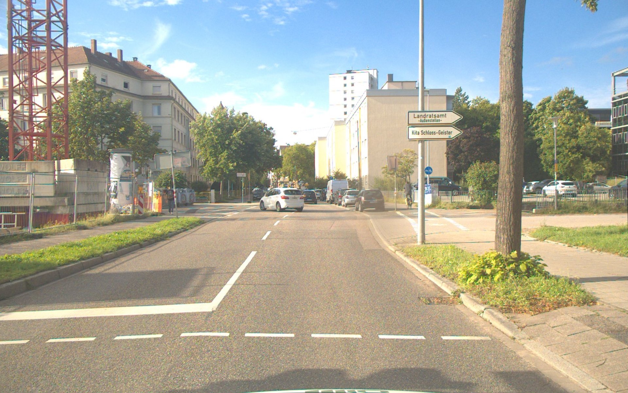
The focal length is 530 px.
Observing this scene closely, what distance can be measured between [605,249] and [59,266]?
1141cm

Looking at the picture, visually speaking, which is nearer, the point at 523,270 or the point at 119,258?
the point at 523,270

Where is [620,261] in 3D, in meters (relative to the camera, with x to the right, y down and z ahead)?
(5.49, 1.18, 9.63)

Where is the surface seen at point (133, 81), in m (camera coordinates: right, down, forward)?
(-25.42, -14.63, 72.31)

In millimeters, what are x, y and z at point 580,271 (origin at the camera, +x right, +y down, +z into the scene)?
(4269, 1214, 8619)

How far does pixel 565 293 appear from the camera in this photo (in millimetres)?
6754

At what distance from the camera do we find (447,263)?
1018cm

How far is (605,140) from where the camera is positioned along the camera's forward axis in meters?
77.4

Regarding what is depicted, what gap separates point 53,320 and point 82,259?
523cm

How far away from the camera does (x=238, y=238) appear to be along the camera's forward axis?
17.1 metres

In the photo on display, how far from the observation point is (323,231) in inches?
734

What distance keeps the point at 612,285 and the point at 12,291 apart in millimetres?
9205

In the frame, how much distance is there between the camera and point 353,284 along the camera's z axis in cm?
868

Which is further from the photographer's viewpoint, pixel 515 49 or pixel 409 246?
pixel 409 246

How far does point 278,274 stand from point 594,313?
5.41 m

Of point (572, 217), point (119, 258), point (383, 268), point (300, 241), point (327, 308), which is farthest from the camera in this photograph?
point (572, 217)

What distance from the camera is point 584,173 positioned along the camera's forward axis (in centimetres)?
7583

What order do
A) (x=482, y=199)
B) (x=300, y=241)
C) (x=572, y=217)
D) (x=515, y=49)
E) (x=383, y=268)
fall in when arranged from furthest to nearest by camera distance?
(x=482, y=199), (x=572, y=217), (x=300, y=241), (x=383, y=268), (x=515, y=49)

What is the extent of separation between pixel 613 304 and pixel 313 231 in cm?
1286

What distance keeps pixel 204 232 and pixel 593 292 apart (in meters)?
15.7

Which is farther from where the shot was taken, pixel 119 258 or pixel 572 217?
pixel 572 217

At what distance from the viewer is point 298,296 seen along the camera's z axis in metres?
7.79

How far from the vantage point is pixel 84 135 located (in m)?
35.8
